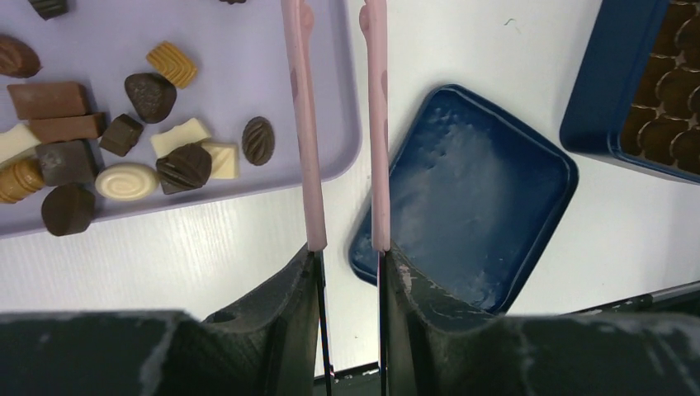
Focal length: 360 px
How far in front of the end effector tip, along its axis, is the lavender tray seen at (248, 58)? I'd say 16.3 cm.
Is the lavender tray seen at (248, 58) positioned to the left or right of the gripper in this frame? Going by the photo, left.
